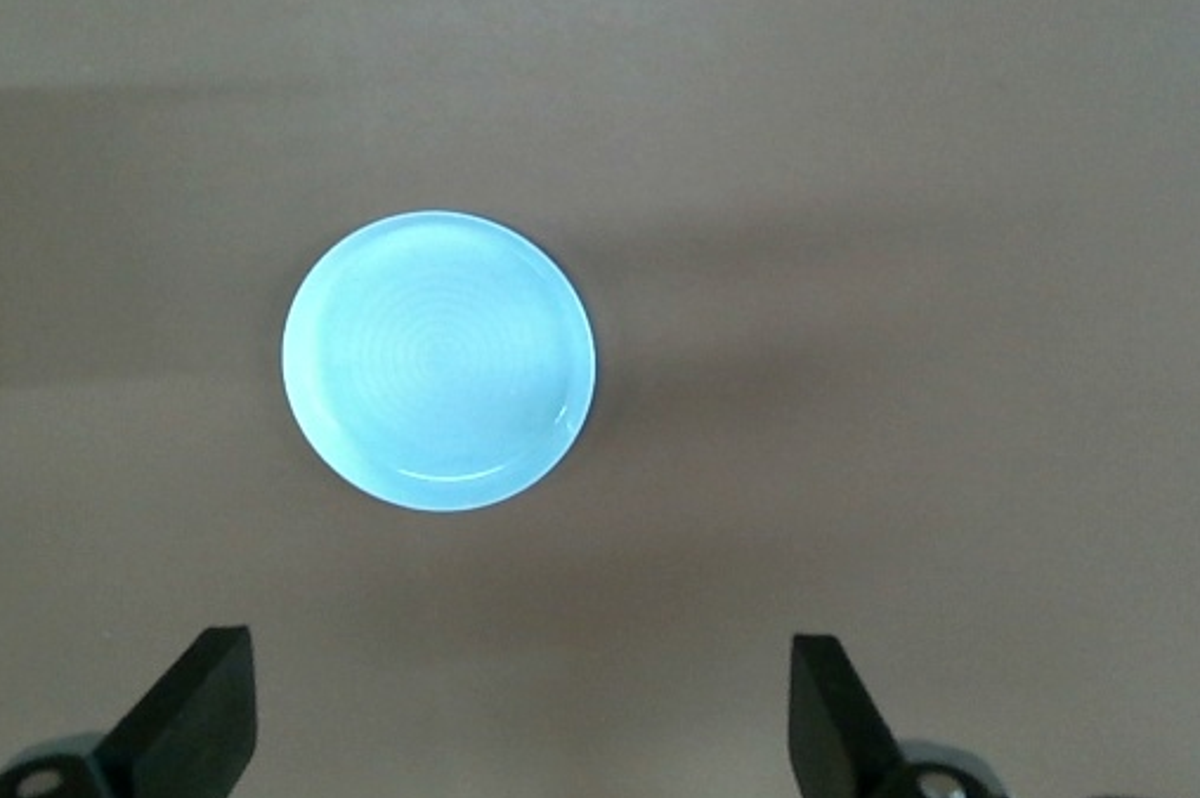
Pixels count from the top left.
Is the plate small enough across to fit a 40cm opening? Reply YES or NO.
Answer:
YES
